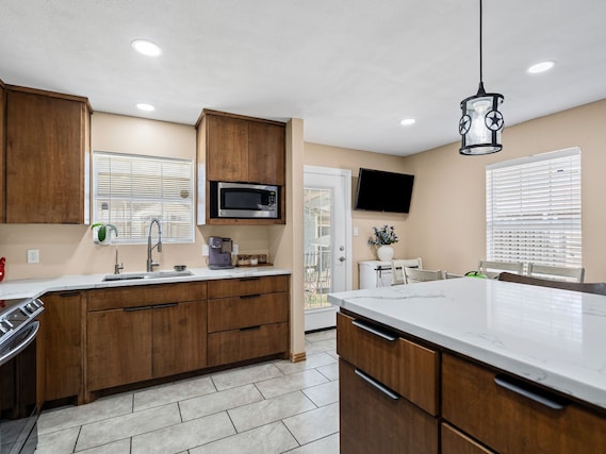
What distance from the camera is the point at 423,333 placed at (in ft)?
3.34

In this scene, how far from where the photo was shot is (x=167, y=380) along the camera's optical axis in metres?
2.77

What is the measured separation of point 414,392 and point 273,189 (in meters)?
2.56

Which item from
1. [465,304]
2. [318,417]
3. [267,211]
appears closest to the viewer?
[465,304]

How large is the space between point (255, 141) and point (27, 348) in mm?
2378

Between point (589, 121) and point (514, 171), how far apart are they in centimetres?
76

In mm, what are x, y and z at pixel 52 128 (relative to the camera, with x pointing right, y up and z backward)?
(-2043, 810, -2640)

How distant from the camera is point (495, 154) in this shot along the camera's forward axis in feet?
11.8

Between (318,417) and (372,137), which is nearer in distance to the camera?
(318,417)

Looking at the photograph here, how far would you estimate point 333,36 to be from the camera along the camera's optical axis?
190 centimetres

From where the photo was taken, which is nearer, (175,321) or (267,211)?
(175,321)

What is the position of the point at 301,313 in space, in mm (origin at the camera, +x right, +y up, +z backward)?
(-8, -865, -3204)

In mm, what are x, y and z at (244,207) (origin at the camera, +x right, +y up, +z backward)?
(-584, 193, -3207)

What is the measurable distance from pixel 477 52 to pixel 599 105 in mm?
1651

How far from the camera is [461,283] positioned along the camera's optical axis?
6.03 feet

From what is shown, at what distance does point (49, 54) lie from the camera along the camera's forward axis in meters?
2.09

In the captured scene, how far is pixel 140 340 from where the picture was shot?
2.59 meters

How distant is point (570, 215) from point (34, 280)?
4.84m

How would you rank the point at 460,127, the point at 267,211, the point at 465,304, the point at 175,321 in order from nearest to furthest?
the point at 465,304, the point at 460,127, the point at 175,321, the point at 267,211

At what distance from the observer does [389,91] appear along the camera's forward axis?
2.67 m

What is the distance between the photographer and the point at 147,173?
3262mm

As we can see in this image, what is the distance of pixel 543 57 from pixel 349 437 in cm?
259

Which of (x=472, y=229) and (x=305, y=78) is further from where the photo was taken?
(x=472, y=229)
